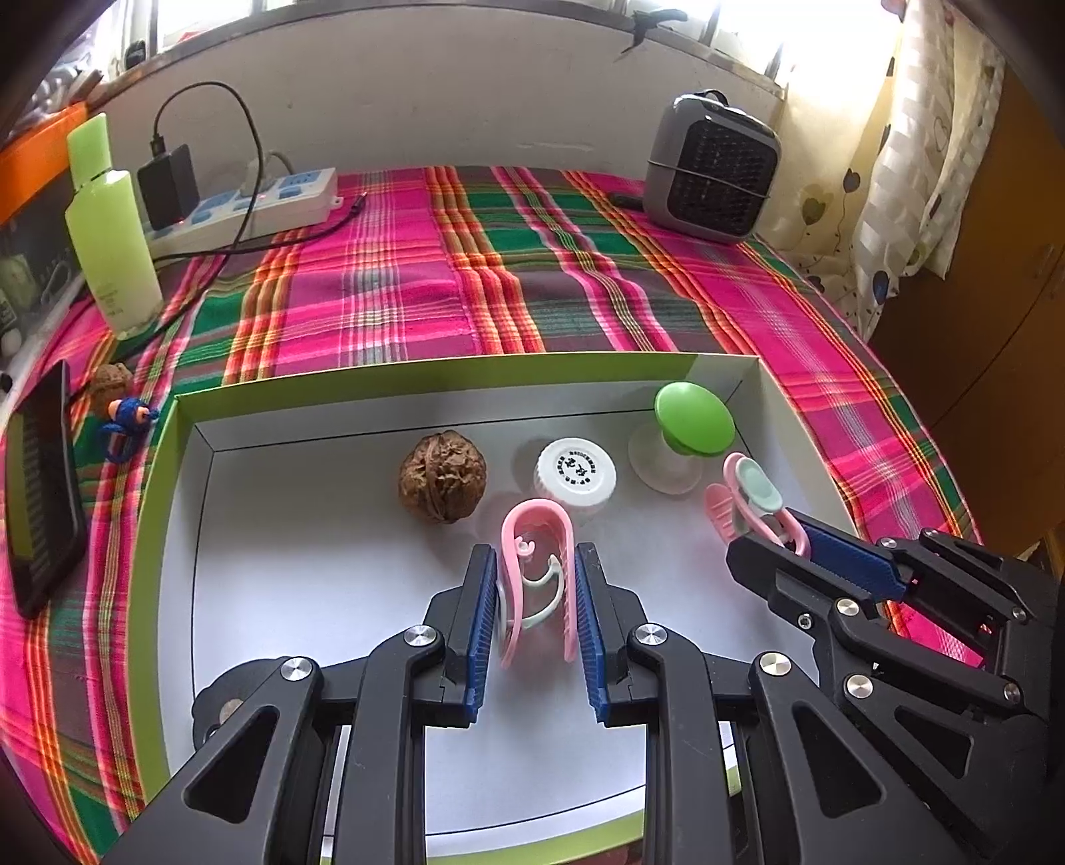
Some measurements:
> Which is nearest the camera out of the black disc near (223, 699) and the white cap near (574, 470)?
black disc
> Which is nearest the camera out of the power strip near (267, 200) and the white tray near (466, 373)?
white tray
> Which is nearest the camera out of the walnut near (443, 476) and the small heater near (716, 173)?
walnut
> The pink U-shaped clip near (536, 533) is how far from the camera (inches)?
4.9
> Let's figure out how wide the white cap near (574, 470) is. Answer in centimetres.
2.7
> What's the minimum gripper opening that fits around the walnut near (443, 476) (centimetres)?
2.7
